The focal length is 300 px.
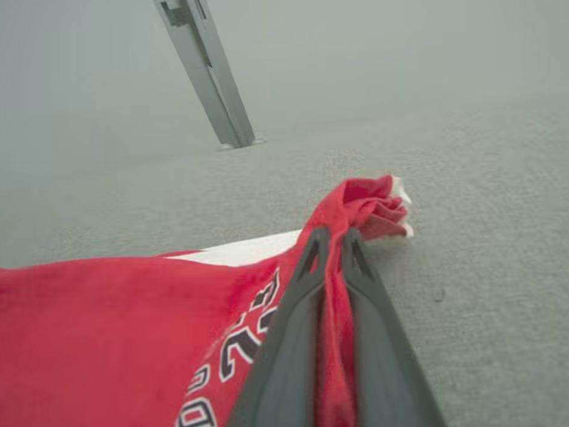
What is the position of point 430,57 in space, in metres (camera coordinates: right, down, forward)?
(0.269, -0.290, 0.521)

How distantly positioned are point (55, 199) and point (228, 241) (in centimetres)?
25.7

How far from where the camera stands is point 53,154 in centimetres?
70.6

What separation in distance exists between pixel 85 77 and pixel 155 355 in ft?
2.048

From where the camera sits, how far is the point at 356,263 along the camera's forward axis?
8.7cm

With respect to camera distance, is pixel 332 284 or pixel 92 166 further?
pixel 92 166

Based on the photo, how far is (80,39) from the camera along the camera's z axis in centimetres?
55.2

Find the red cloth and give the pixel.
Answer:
[362, 206]

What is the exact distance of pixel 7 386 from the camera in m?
0.162

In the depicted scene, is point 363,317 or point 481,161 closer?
point 363,317

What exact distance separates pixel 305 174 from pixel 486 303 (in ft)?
0.554

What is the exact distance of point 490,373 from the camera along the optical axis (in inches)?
4.63

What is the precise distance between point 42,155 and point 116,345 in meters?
0.728

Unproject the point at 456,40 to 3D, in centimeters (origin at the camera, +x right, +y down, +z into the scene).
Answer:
(30.9, -31.4, 49.9)

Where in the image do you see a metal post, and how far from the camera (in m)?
(203, 71), 0.576 m

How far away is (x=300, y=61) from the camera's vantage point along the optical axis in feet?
1.788

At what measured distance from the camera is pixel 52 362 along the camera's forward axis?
16.5 centimetres

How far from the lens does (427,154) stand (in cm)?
24.3

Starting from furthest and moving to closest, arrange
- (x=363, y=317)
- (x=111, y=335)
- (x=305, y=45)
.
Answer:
(x=305, y=45)
(x=111, y=335)
(x=363, y=317)
